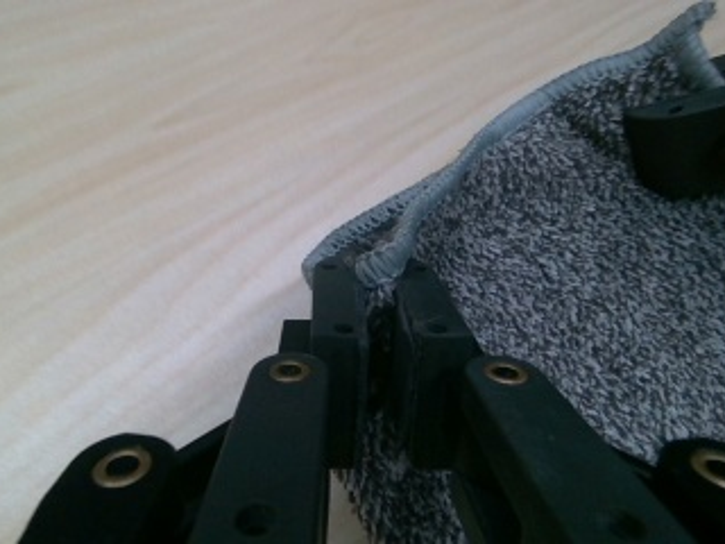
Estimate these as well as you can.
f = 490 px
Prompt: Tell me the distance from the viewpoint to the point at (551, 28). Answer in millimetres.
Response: Looks like 246 mm.

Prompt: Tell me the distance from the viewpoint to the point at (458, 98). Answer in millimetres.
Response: Looks like 213 mm.

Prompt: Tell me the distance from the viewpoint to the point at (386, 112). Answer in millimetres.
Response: Looks like 204 mm.

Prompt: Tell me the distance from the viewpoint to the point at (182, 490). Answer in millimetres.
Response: Looks like 61 mm.

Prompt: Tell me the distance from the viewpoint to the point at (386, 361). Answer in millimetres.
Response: Looks like 93 mm.

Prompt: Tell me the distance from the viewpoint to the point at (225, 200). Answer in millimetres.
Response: Looks like 172 mm.

